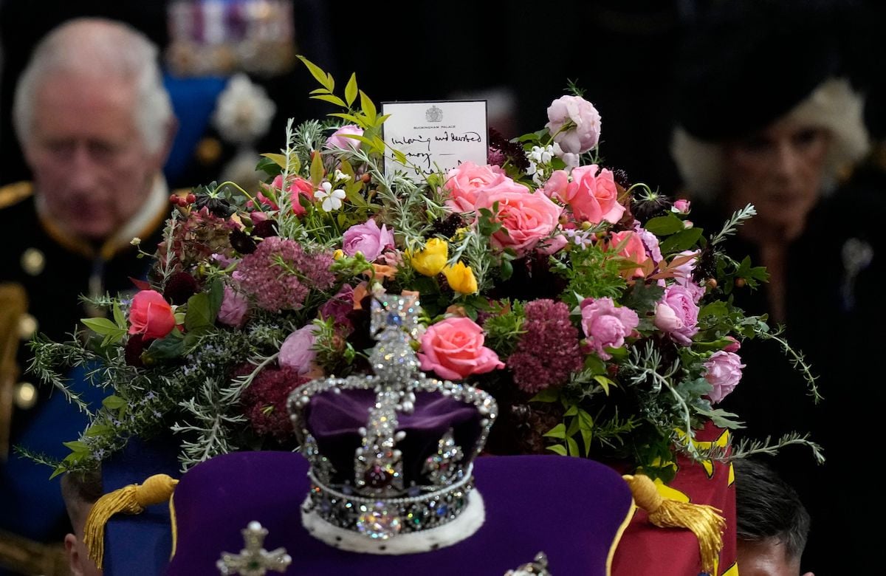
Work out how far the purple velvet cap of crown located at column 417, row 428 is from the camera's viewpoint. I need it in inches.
Its depth is about 95.2in.
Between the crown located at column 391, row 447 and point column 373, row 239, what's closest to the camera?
Closer: the crown located at column 391, row 447
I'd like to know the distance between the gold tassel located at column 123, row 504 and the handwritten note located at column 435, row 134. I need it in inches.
Estimated: 27.2in.
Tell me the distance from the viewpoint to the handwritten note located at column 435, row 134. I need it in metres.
That's 3.031m.
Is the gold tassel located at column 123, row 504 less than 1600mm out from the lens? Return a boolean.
false
